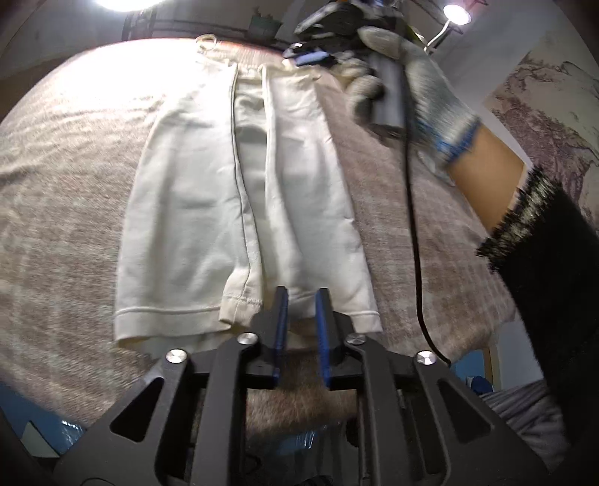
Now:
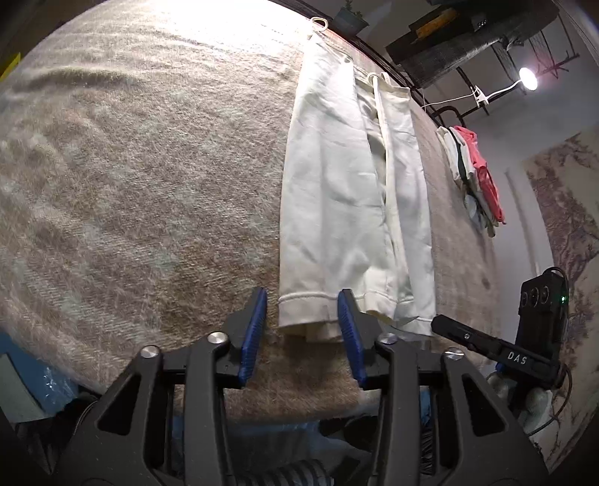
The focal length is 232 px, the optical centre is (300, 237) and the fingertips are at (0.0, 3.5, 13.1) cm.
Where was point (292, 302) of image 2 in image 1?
[116, 320]
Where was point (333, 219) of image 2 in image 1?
[182, 229]
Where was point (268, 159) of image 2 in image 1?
[122, 194]
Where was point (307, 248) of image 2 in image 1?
[131, 266]
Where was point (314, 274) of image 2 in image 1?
[135, 290]
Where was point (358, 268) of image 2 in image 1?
[219, 273]
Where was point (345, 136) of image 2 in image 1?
[207, 139]
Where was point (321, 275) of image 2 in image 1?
[144, 290]
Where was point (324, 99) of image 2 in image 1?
[186, 113]
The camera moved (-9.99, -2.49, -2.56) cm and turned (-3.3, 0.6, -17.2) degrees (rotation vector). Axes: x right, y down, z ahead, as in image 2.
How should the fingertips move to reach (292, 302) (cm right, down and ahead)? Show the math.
Same point in image 1: (116, 320)
Lens distortion: too large to triangulate
Depth: about 11.7 cm
Right of the camera: about -0.5 cm
Down from the camera: about 3.4 cm
Offset = (right, down, depth) - fingertips = (-0.5, 3.4, 11.7) - (0.0, 3.5, 13.1) = (-0.5, -0.1, -1.4) cm
Would the fingertips close on that exact spot? yes
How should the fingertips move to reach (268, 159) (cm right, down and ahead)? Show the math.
Same point in image 1: (122, 194)
Lens distortion: too large to triangulate
Depth: about 15.9 cm
Right of the camera: about -2.3 cm
Down from the camera: about -5.6 cm
Offset = (right, down, depth) - fingertips = (-2.3, -5.6, 15.9) - (0.0, 3.5, 13.1) = (-2.3, -9.1, 2.8) cm
Would the fingertips close on that exact spot? no
